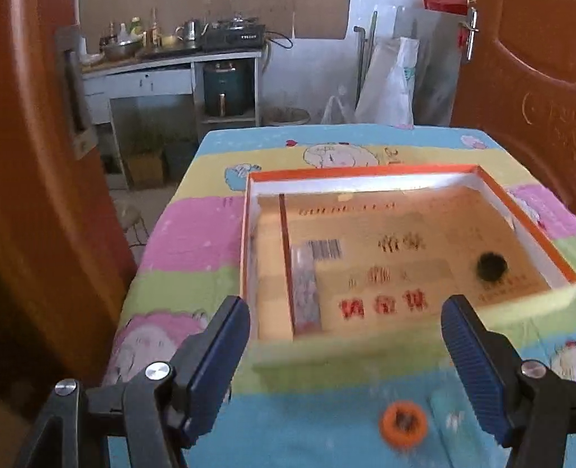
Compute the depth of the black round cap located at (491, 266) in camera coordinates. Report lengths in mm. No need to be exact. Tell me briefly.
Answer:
About 281 mm from the camera.
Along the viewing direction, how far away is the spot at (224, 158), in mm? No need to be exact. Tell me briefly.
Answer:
About 501 mm from the camera.
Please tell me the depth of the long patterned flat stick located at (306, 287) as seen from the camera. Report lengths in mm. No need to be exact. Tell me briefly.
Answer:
Close to 267 mm.
